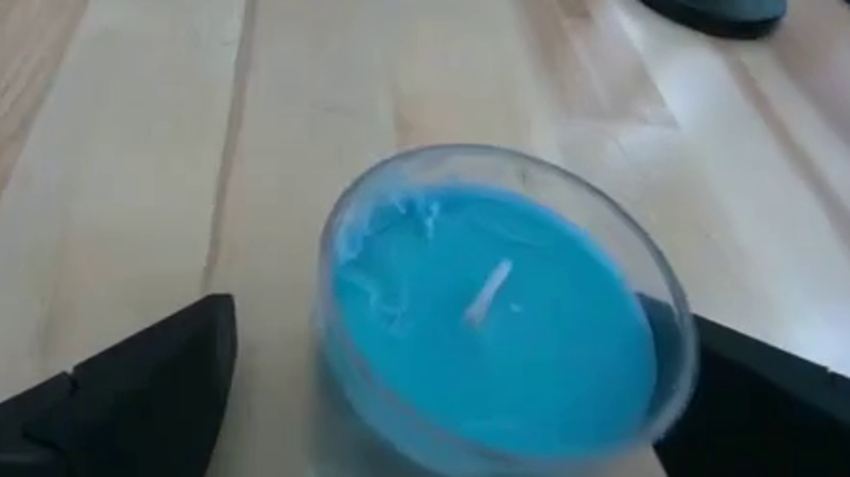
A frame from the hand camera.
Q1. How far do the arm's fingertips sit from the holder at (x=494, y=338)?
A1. 2.8 cm

